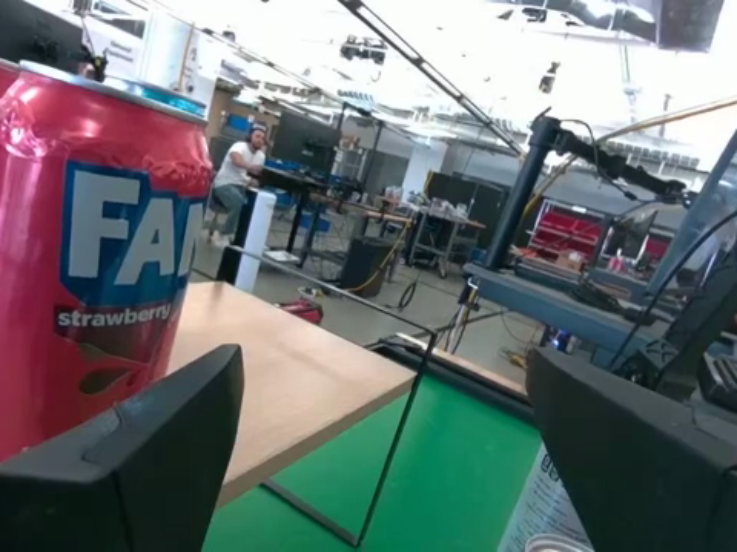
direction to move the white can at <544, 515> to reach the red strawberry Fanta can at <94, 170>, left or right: left
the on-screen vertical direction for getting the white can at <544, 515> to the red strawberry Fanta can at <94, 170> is up
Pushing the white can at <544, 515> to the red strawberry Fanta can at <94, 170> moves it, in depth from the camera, closer
